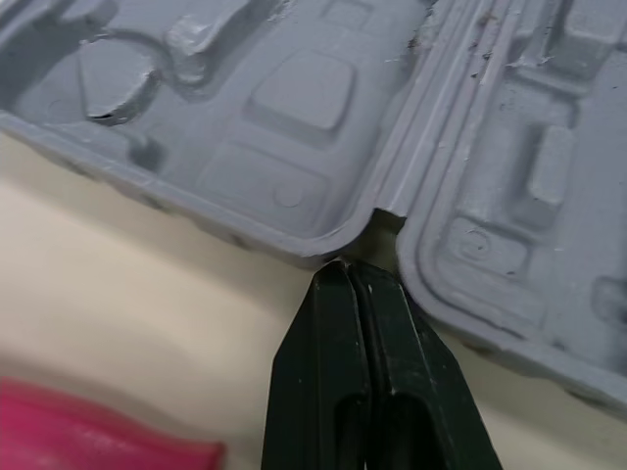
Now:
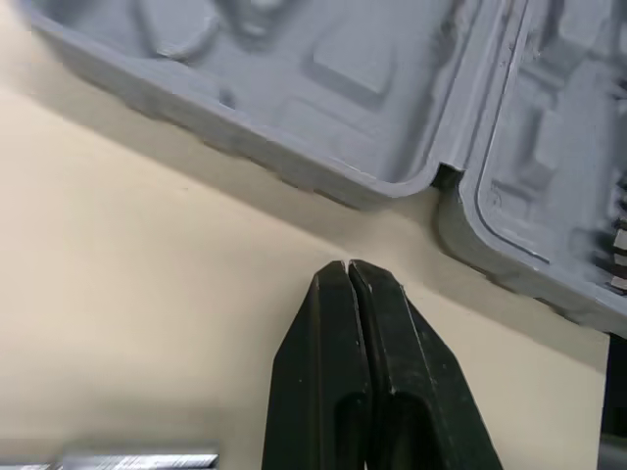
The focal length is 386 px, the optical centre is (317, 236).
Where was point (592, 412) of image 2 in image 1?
out of view
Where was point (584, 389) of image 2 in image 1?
out of view
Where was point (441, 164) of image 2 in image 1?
moved
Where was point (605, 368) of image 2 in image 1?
out of view
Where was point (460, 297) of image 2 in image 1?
out of view
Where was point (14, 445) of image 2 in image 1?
out of view
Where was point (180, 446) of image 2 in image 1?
out of view
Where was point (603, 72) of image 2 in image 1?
out of view
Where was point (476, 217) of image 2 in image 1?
moved
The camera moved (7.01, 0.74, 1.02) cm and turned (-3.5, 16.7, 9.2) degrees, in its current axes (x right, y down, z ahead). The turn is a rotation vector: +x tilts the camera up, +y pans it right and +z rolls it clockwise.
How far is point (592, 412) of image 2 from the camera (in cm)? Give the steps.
Match in image 1: out of view, so can't triangulate
Depth ≈ 11.5 cm
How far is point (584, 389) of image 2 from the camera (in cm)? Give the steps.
Match in image 1: out of view, so can't triangulate
Depth ≈ 11.7 cm
